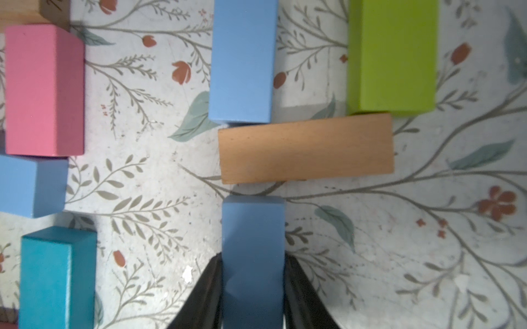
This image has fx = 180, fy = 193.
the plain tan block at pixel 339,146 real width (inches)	0.9
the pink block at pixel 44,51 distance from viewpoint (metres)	0.090
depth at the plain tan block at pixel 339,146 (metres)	0.079
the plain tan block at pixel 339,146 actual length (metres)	0.074
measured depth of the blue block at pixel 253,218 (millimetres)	83
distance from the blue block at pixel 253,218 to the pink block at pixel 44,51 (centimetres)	12.7
